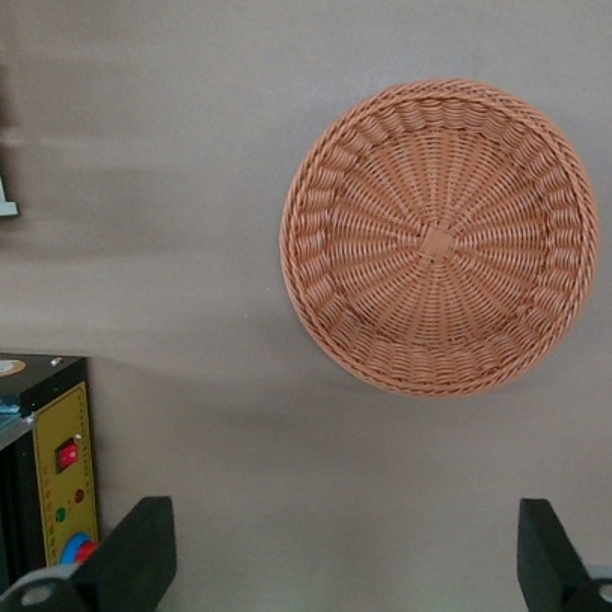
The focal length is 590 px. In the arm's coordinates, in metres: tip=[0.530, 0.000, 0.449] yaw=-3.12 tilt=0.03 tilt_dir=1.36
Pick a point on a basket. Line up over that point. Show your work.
Basket: pixel (439, 235)
Where the gripper would land: (382, 288)
Offset right in the picture ≈ 0.057 m
Offset up in the picture ≈ 0.052 m
Picture right, in the arm's axes = (cos(yaw), sin(yaw)) = (cos(-3.12), sin(-3.12)) = (-1.000, -0.022)
Picture up, in the arm's axes = (-sin(yaw), cos(yaw)) = (0.022, -1.000)
Move = offset right * picture right + offset up * picture up = 0.057 * (-1.000, -0.022) + 0.052 * (0.022, -1.000) = (-0.056, -0.053) m
Target = tip + move = (0.530, 0.000) + (-0.056, -0.053) = (0.474, -0.053) m
Length of the move = sqrt((-0.056)^2 + (-0.053)^2) = 0.077 m
Lined up before the move (within 0.02 m)? 0.077 >= 0.02, so no
